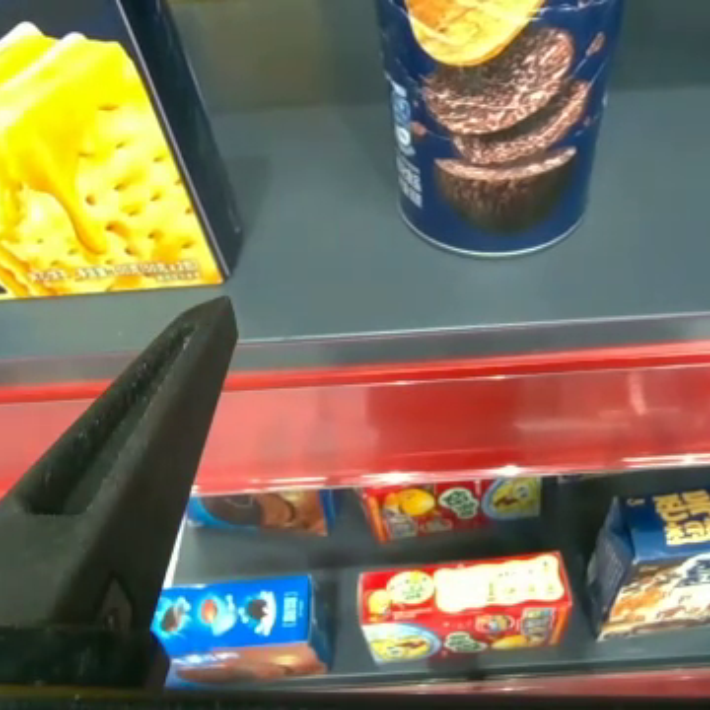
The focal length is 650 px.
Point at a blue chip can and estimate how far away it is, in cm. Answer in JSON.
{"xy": [494, 119], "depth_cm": 17.0}
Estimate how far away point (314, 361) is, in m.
0.196
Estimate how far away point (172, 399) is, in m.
0.096
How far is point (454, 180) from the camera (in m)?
0.189
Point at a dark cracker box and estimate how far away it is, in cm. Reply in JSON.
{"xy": [0, 148], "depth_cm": 16.7}
